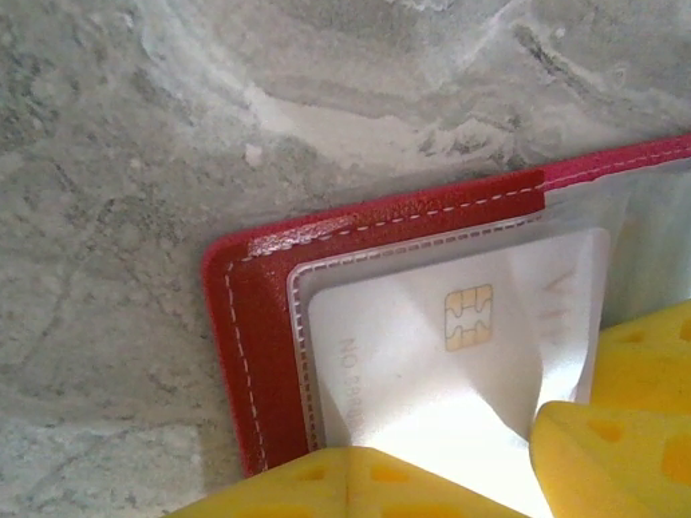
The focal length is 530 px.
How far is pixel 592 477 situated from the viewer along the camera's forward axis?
0.265 feet

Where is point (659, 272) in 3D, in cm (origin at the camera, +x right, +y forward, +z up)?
(6.7, 11.3, -0.3)

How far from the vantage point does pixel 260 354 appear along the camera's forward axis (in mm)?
79

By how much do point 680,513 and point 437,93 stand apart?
67 millimetres

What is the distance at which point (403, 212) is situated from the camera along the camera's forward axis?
0.081m

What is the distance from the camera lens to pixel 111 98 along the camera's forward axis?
0.061 meters

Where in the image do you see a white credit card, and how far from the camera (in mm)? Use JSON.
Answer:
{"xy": [439, 347], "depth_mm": 89}

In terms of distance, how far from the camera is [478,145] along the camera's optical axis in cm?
8.6

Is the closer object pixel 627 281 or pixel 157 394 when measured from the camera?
pixel 157 394

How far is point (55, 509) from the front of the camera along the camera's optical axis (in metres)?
0.077

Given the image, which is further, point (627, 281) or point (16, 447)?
point (627, 281)

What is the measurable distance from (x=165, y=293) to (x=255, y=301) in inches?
0.49

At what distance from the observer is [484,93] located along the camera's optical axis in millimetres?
83

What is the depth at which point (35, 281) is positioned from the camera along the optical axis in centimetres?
6.4

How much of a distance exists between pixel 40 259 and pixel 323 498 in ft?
0.156

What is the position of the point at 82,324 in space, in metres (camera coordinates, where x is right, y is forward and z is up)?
(-0.035, 0.069, -0.009)

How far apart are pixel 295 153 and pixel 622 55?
6.2 centimetres
